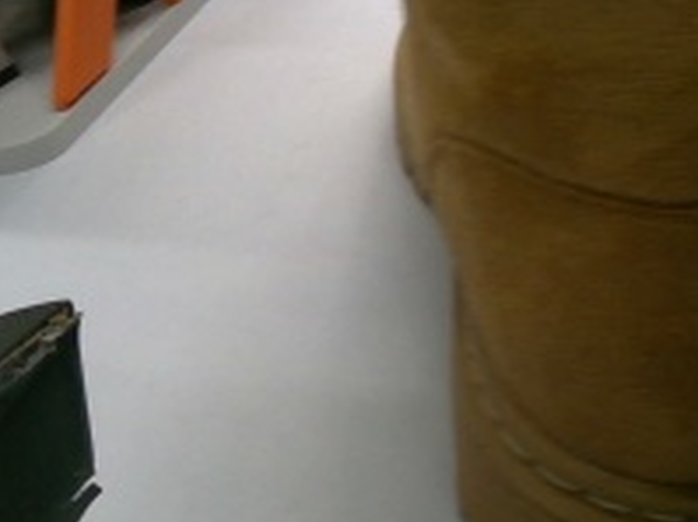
From where the camera stands, is the surface at (580,40) or the surface at (310,432) closer? Use a full sentence.
From the camera's viewpoint, the closer of the surface at (580,40) and the surface at (310,432) is the surface at (580,40).
Let me know the depth of the surface at (601,499). Give it in m. Use a full sentence.
The surface at (601,499) appears at a camera distance of 0.131 meters.
How far is the surface at (580,40) located from the surface at (163,383), in m? Use a full sentence.
The real-world distance between the surface at (580,40) and the surface at (163,383) is approximately 0.167 meters.
